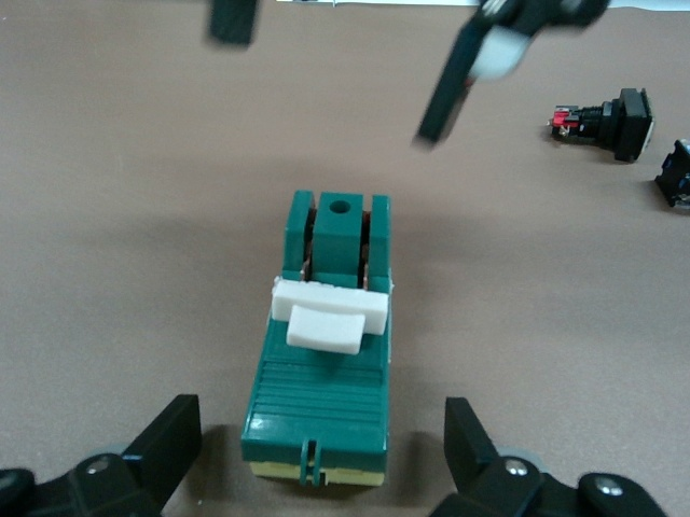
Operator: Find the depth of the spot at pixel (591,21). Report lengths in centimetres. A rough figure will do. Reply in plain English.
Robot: In this image, the depth of the spot at pixel (591,21) is roughly 15 cm.
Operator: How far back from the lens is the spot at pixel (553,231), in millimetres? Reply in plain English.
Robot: Seen from the camera, the spot at pixel (553,231) lies at a depth of 236 mm.
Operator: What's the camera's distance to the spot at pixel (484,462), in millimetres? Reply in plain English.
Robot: The depth of the spot at pixel (484,462) is 112 mm.
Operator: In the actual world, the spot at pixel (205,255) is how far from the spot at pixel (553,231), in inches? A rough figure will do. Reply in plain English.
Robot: The real-world distance between the spot at pixel (205,255) and the spot at pixel (553,231) is approximately 8 in.
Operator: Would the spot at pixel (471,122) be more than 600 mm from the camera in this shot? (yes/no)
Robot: no
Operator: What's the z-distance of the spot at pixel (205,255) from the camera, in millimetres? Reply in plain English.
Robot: The spot at pixel (205,255) sits 215 mm from the camera.
